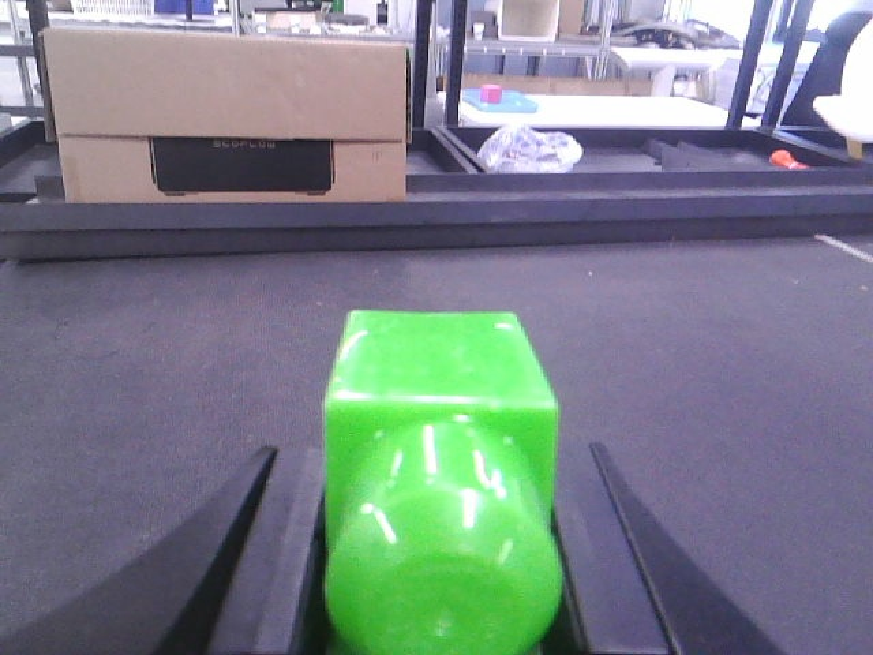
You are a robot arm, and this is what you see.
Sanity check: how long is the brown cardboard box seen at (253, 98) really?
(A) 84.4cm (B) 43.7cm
(B) 43.7cm

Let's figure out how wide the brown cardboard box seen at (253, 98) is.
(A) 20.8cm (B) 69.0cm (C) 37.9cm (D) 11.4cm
(A) 20.8cm

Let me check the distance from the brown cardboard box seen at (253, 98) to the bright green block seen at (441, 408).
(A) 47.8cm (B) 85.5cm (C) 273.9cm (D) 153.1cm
(B) 85.5cm

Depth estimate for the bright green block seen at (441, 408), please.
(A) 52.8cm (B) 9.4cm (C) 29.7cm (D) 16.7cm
(B) 9.4cm

